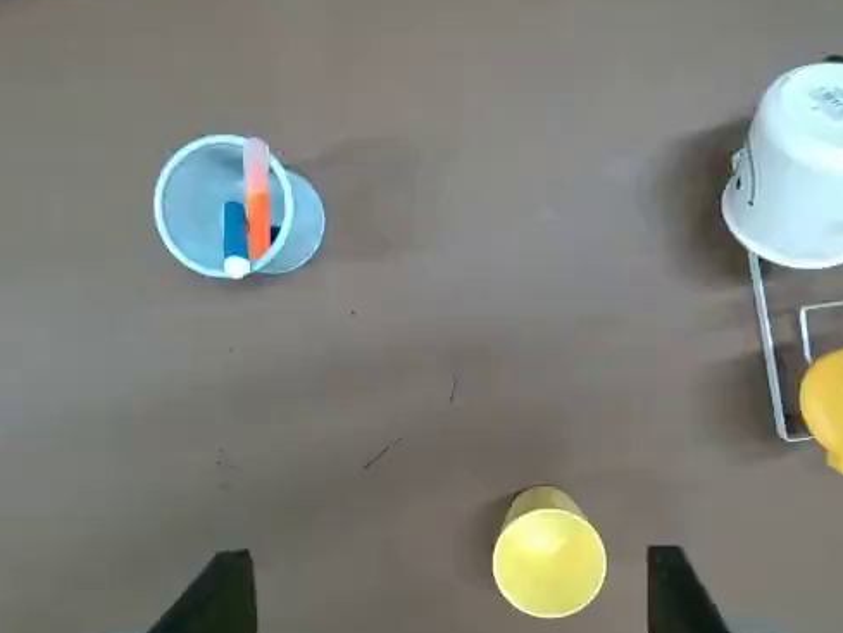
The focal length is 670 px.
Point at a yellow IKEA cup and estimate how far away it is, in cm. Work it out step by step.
Location: (550, 554)
Edges: (505, 597), (584, 517)
Span in pixels = √((584 − 505)² + (597 − 517)²) = 112 px
Real span ≈ 7.7 cm
Depth = focal length × real span / span in pixels = 670 × 7.7 / 112 = 46.1 cm
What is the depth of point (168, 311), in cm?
52.5
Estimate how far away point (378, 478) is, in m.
0.529
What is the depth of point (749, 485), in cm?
52.2
